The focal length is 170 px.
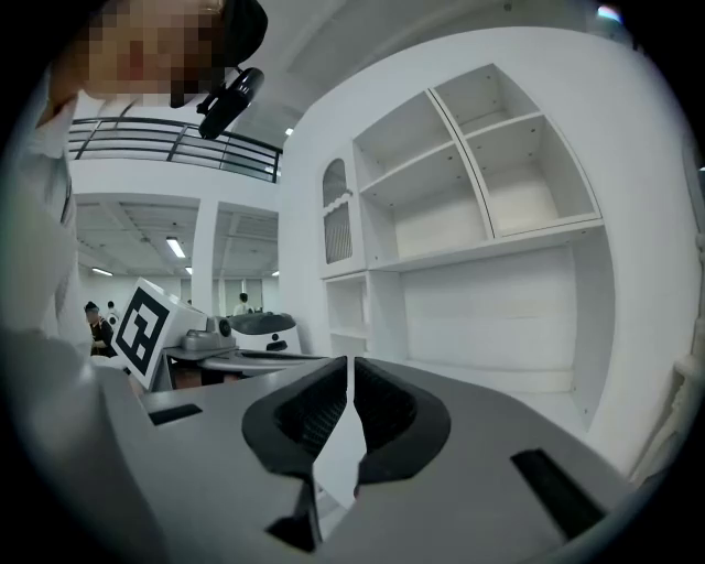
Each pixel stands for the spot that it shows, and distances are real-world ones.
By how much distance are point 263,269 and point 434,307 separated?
3589 millimetres

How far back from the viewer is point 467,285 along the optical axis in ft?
1.86

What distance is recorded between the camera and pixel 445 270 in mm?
629

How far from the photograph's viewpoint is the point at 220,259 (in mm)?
3140

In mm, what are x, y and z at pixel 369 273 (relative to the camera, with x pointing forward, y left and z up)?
(606, -60, 22)

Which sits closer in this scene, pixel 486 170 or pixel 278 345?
pixel 486 170

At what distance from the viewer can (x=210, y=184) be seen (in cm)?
145.3

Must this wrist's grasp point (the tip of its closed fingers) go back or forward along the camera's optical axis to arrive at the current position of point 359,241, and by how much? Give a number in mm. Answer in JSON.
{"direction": "forward", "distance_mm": 512}

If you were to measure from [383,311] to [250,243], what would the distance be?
10.495ft

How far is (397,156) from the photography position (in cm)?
76.1

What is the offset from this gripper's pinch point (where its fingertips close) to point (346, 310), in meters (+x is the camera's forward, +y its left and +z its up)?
(0.769, 0.029, -0.109)

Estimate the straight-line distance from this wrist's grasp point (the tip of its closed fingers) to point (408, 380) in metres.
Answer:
0.05

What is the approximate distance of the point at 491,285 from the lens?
50.2 centimetres

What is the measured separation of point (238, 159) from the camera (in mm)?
1898

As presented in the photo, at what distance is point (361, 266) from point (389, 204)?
14.20 inches

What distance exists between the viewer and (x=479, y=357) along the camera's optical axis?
1.686 feet

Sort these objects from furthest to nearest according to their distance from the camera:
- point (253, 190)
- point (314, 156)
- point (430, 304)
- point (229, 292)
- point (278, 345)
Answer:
point (229, 292)
point (253, 190)
point (314, 156)
point (278, 345)
point (430, 304)

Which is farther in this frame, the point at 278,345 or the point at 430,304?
the point at 278,345

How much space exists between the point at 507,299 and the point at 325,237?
799 millimetres

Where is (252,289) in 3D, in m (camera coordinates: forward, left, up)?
(3.440, 2.278, -0.214)

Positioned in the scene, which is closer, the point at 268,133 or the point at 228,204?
the point at 228,204

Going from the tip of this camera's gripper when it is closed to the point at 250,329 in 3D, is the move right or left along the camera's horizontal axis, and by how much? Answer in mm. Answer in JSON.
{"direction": "left", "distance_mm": 707}

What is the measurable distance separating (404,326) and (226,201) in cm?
227.0

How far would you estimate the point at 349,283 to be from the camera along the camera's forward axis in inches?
35.94

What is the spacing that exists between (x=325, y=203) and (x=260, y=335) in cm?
96.1

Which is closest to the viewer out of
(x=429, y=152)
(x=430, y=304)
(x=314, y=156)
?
(x=429, y=152)

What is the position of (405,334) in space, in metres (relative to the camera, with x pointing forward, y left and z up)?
(0.741, -0.248, -0.257)
